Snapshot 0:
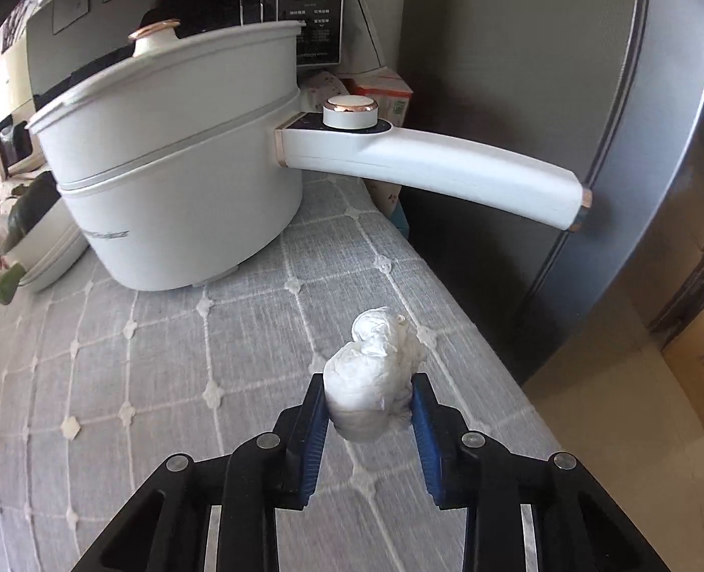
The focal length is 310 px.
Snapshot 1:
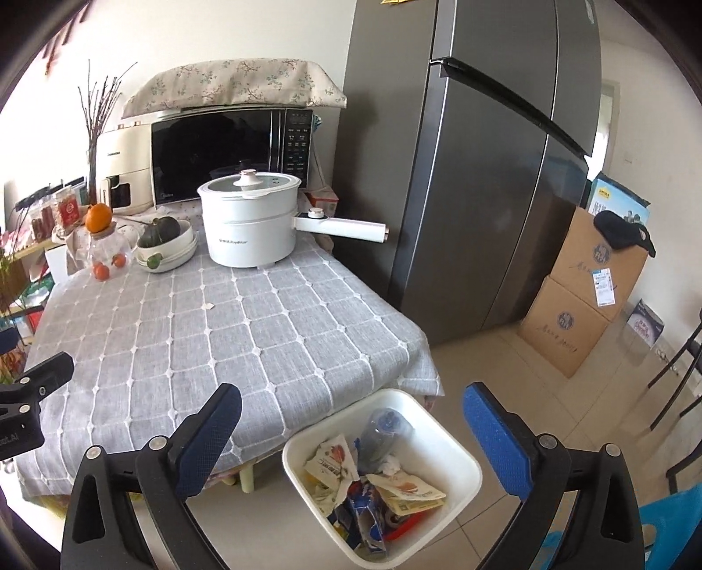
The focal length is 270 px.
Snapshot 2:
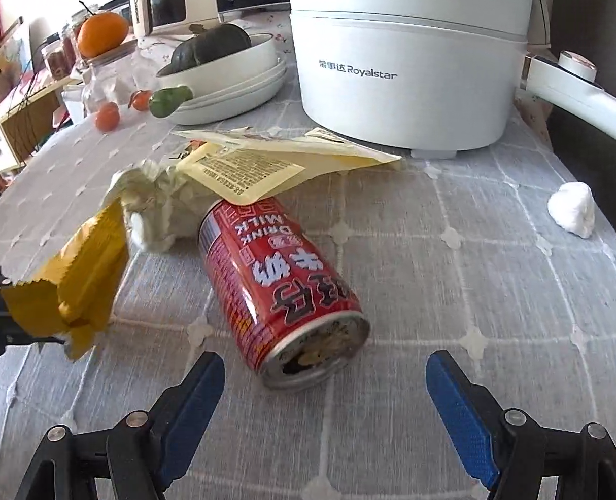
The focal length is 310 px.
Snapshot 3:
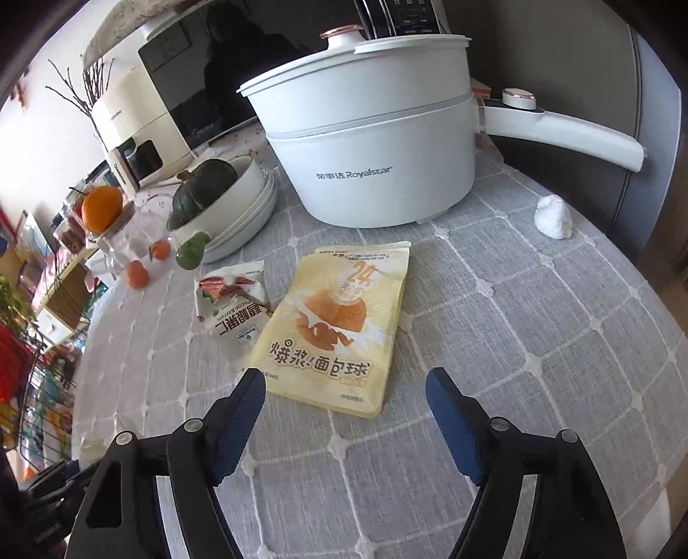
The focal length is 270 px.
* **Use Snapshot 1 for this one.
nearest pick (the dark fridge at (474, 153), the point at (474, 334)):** the dark fridge at (474, 153)
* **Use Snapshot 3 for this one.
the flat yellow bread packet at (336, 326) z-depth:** 18.6 centimetres
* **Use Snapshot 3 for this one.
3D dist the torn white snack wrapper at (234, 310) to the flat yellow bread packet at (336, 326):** 8.6 centimetres
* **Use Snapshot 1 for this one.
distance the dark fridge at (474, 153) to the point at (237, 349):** 60.8 centimetres
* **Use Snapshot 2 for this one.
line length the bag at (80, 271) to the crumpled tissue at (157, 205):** 6.4 centimetres
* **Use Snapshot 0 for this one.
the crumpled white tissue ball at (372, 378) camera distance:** 10.5 centimetres
